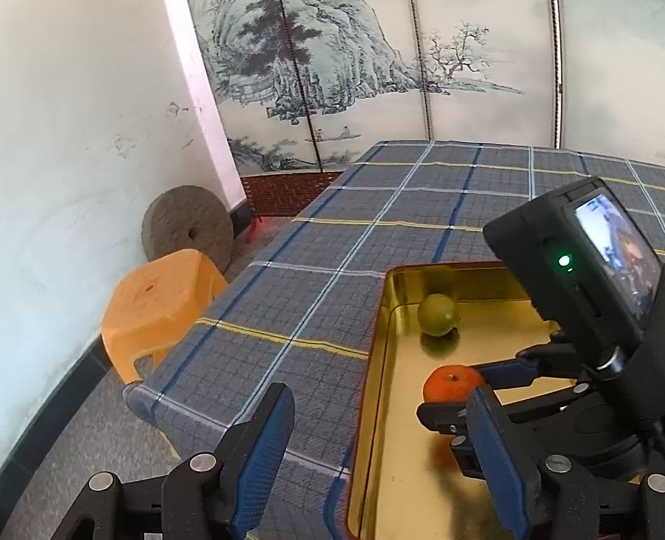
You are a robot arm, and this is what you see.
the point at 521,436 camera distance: 7.8 cm.
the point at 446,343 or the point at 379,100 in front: The point at 446,343.
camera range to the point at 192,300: 78.0 cm.
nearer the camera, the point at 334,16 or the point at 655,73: The point at 655,73.
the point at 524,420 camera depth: 13.3 cm.
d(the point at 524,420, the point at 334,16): 139.6 cm.
